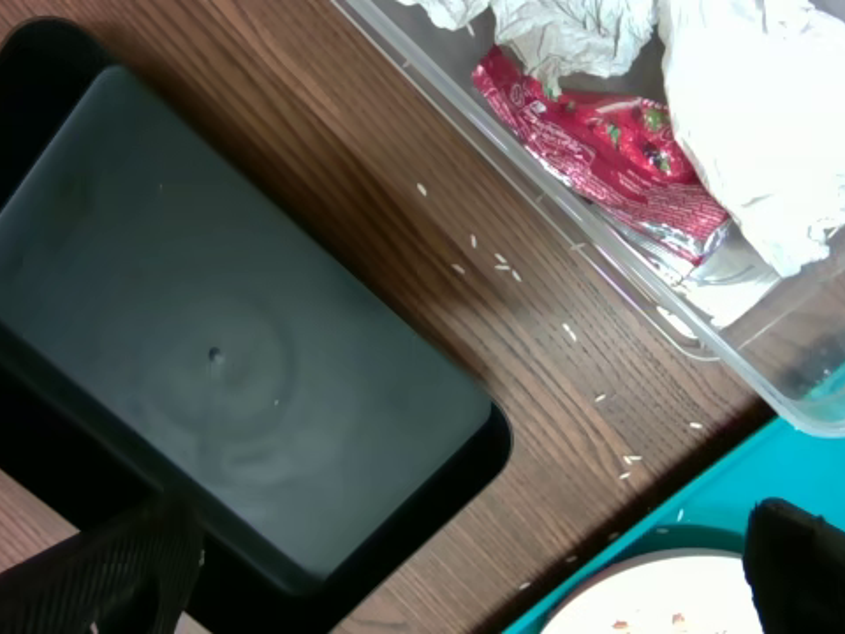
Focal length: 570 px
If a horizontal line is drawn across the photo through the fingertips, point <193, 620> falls below it.
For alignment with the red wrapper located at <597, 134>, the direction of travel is right.
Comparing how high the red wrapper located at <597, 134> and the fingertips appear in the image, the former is higher.
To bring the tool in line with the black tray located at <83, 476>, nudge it left.
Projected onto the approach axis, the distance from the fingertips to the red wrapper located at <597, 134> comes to 7 inches.
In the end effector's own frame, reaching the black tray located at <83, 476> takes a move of 8 inches left, 5 inches down and 6 inches forward.
